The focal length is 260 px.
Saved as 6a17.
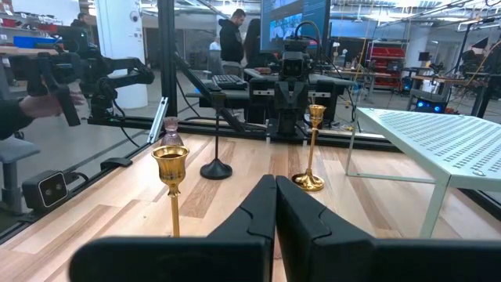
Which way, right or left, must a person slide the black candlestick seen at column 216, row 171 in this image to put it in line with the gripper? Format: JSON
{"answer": "right"}
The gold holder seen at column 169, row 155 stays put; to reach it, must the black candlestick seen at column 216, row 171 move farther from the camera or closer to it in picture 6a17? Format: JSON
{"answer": "closer"}
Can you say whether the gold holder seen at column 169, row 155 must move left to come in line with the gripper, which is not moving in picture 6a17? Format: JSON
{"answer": false}
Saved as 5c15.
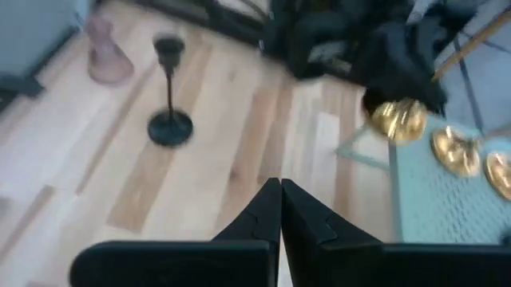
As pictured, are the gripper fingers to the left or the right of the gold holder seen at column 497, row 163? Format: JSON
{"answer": "left"}
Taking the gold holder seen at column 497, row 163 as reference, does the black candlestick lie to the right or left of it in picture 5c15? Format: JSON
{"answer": "left"}
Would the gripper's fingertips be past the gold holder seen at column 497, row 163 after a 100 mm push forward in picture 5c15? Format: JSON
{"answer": false}
